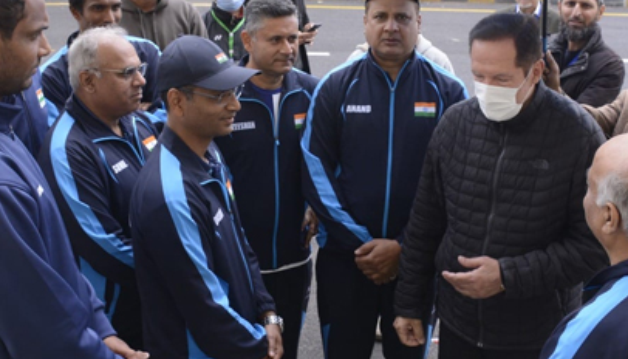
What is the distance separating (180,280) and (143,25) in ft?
9.58

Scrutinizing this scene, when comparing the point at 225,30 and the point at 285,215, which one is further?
the point at 225,30

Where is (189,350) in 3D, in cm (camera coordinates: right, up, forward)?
(-43, -59, 274)

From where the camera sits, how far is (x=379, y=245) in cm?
331

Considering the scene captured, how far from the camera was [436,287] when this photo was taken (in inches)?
127

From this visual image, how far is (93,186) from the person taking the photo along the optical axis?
298 cm

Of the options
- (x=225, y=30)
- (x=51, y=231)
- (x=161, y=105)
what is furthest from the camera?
(x=225, y=30)

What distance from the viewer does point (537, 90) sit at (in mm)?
2885

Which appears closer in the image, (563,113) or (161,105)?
(563,113)

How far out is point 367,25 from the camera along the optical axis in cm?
347

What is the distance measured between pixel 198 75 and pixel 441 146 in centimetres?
95

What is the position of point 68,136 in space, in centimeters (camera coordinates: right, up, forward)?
(-92, 16, 300)

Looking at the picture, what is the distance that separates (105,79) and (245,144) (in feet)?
2.19

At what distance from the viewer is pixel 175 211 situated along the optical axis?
8.48ft

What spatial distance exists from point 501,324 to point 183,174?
1271 mm

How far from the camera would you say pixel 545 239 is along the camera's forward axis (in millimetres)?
2863

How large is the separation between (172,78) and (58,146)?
0.56m

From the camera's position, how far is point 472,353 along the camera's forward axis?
301cm

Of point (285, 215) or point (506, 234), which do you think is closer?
point (506, 234)

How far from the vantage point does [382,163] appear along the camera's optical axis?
3.39m

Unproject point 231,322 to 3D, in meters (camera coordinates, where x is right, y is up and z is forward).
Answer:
(-0.28, -0.48, 2.70)

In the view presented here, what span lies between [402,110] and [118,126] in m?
1.19

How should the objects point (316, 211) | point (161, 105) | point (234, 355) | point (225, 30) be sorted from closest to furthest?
1. point (234, 355)
2. point (316, 211)
3. point (161, 105)
4. point (225, 30)
